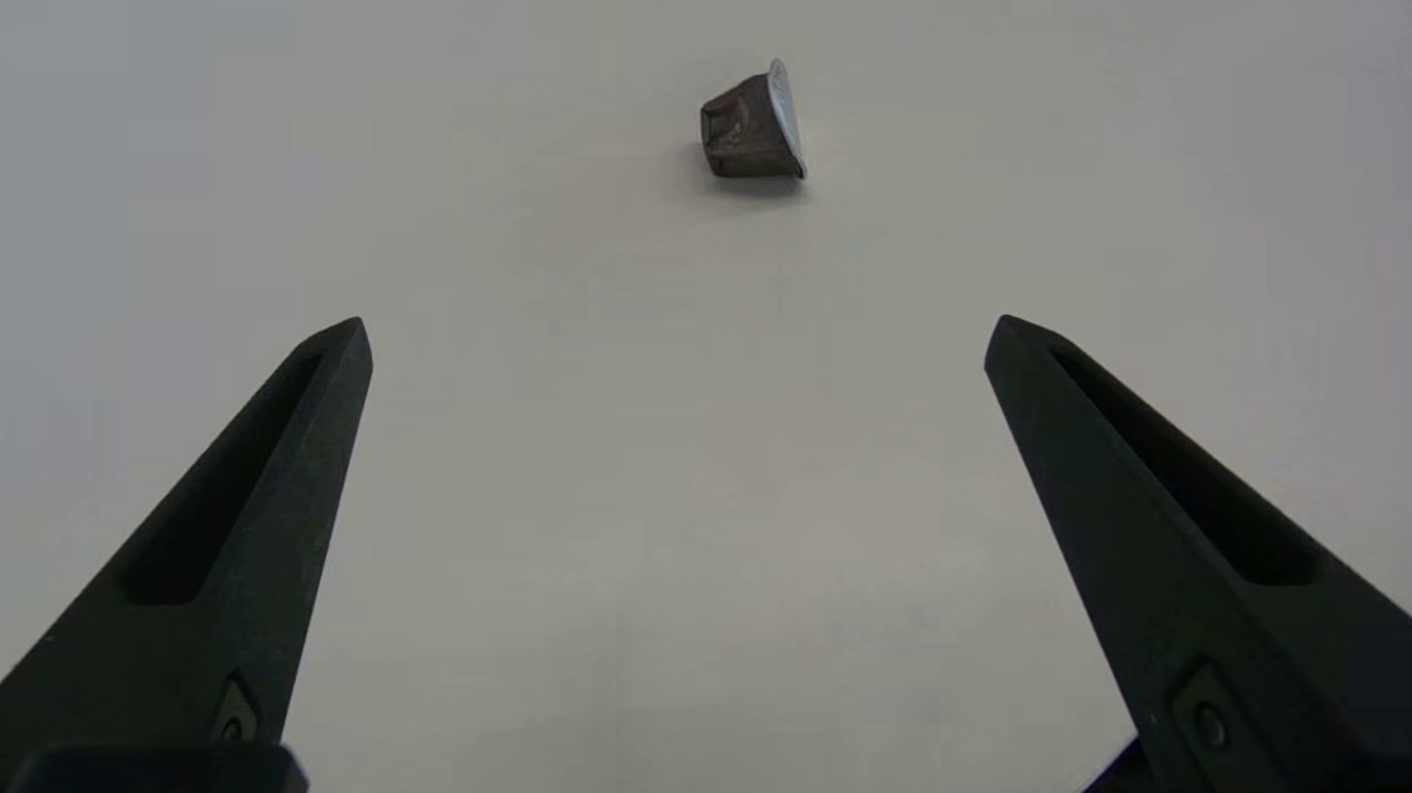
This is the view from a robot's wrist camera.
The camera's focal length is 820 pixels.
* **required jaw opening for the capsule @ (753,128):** 1.1 inches
